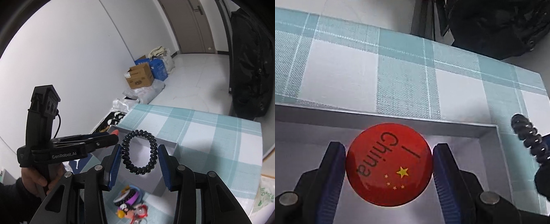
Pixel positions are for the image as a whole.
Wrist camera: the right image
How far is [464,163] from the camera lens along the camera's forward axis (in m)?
0.233

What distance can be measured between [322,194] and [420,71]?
0.728ft

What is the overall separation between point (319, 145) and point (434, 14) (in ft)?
3.007

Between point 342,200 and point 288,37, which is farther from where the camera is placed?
point 288,37

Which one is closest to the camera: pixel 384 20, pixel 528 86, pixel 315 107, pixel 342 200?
pixel 315 107

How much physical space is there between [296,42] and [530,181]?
0.306 meters

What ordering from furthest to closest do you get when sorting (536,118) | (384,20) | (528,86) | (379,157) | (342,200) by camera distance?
1. (384,20)
2. (528,86)
3. (536,118)
4. (342,200)
5. (379,157)

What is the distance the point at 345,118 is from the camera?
16.3cm

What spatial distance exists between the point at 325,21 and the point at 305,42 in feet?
0.132

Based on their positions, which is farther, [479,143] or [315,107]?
[479,143]

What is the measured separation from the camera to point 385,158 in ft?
0.383

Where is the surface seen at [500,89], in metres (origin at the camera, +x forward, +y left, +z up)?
(0.331, -0.120, 0.029)

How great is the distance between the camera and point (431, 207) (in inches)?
8.34

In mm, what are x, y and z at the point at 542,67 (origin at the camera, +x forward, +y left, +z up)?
(499, -286, 91)

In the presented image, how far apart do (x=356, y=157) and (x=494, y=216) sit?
0.069 metres

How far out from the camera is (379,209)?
19.4cm

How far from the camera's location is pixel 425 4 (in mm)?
1014

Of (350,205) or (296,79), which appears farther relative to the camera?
(296,79)

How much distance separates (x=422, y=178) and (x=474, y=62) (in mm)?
254

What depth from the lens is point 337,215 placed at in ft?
0.582

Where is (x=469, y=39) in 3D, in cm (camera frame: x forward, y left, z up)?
(53.0, -12.7, 15.6)

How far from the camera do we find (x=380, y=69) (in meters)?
0.263

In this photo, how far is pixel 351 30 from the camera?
27.1cm
